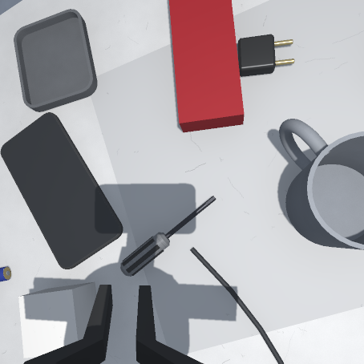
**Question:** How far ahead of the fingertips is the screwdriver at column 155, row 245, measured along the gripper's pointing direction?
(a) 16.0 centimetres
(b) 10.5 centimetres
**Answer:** a

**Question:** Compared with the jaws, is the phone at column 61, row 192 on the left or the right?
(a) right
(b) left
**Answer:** b

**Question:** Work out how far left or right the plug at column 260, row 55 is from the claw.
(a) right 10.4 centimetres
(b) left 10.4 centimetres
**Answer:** a

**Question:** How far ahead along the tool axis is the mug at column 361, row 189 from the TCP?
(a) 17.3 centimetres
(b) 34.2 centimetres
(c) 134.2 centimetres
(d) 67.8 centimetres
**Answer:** a

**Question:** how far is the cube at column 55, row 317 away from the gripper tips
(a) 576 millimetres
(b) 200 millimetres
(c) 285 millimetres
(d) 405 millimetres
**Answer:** b

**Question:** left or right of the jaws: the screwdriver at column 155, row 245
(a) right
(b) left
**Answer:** a

